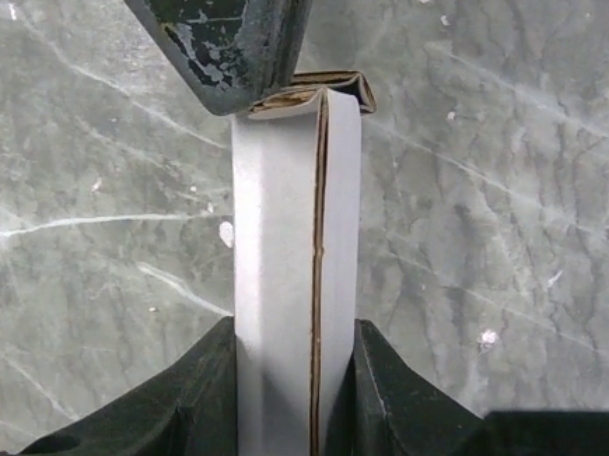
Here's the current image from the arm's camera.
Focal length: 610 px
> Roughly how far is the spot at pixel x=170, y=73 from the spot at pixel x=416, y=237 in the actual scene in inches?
They're about 3.8 inches apart.
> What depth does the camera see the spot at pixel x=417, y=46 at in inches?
Its depth is about 7.5 inches.
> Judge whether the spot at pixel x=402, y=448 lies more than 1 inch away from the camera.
Yep
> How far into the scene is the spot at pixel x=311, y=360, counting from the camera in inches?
4.6 inches, roughly.
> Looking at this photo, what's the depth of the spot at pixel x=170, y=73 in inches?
Its depth is about 7.8 inches.
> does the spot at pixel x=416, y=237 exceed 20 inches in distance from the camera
Nope
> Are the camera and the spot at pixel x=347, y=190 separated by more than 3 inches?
Yep
